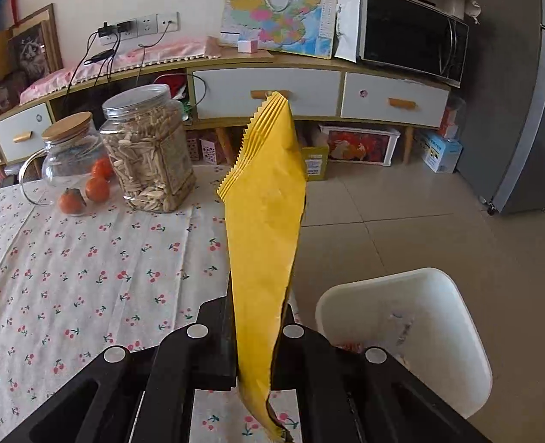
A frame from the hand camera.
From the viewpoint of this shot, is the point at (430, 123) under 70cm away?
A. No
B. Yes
A
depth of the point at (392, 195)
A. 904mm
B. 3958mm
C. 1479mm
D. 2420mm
A
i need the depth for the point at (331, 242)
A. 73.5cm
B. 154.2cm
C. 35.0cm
A
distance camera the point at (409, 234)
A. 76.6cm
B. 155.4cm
A
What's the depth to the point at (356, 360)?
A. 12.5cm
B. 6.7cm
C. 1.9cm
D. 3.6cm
B
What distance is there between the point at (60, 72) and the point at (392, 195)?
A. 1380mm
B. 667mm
A
